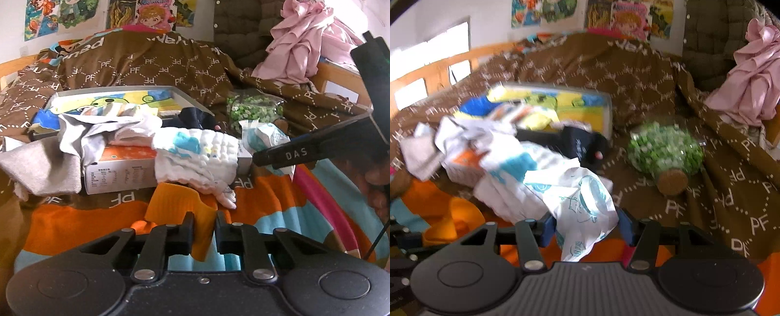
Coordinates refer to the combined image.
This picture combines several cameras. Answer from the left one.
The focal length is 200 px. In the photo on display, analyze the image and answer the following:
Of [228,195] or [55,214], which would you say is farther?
[228,195]

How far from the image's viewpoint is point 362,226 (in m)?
0.183

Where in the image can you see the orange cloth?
(180, 207)

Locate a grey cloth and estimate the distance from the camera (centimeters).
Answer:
[40,167], 17.2 centimeters

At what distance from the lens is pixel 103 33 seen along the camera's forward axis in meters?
0.669

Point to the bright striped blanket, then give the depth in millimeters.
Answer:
[269, 206], 230 millimeters

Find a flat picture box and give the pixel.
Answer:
[116,98]

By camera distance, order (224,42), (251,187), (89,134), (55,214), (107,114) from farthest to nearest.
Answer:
(224,42)
(107,114)
(251,187)
(89,134)
(55,214)

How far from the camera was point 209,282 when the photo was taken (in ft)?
0.180

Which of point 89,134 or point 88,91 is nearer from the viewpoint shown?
point 89,134

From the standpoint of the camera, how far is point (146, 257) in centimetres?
6.9

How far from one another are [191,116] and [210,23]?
1.075m

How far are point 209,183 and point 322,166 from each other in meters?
0.208

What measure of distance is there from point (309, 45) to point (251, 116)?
0.398 m

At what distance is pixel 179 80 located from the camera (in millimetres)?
628

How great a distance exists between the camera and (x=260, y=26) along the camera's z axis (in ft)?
2.277

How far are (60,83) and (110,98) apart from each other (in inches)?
7.75

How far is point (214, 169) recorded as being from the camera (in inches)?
9.97

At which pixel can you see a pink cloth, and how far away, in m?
(305, 49), 0.515 m

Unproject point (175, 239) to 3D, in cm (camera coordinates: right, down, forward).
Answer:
(-1.0, 3.9, 9.1)

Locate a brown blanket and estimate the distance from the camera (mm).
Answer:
(153, 62), 639 mm

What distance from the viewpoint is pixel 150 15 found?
0.942 meters

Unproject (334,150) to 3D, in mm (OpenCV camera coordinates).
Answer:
(103, -7, 123)
